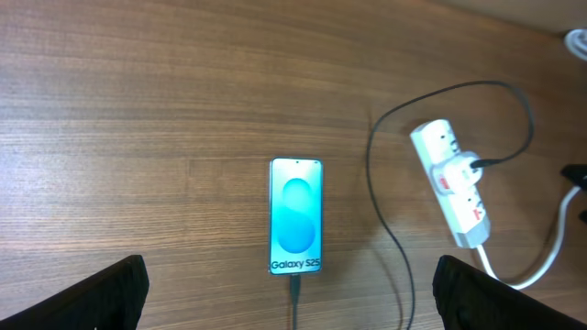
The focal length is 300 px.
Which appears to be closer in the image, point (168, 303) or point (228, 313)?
point (168, 303)

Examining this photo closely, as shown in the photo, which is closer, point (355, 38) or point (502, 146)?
point (355, 38)

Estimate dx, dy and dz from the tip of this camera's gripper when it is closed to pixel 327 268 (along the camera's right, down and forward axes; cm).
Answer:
(4.6, 10.3, 30.2)

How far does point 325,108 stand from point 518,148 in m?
0.40

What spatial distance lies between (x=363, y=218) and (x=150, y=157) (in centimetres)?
28.8

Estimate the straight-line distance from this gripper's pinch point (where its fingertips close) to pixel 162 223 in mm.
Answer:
283

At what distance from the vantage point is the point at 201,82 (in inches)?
14.25

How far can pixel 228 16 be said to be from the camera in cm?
38.0

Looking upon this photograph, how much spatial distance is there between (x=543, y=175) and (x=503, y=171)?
4.26 inches

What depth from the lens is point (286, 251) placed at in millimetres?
372

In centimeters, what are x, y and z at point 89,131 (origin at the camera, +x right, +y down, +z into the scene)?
(-22.1, -3.7, 31.8)

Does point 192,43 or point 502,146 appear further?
point 502,146

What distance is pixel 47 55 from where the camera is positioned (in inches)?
12.23

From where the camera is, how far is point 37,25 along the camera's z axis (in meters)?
0.31

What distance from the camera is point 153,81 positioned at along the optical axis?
344 millimetres

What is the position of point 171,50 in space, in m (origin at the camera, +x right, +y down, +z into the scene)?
(-0.146, -0.138, 0.353)

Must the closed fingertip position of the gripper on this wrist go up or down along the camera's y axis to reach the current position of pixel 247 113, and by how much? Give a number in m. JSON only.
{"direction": "up", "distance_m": 0.101}

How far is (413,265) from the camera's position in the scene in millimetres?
444

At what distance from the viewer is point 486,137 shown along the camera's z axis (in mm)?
518

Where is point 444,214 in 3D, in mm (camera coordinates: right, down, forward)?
(239, 77, 470)

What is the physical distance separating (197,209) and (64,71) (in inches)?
8.07

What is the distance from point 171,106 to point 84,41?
0.366 feet

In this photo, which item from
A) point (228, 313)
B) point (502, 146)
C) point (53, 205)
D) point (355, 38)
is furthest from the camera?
point (502, 146)

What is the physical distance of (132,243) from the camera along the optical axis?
32.3 cm

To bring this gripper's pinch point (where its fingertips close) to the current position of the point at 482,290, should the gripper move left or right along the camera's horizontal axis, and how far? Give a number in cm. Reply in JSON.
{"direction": "right", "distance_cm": 4.8}

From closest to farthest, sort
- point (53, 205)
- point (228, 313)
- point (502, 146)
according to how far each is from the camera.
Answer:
point (53, 205), point (228, 313), point (502, 146)

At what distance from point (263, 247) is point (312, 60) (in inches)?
10.27
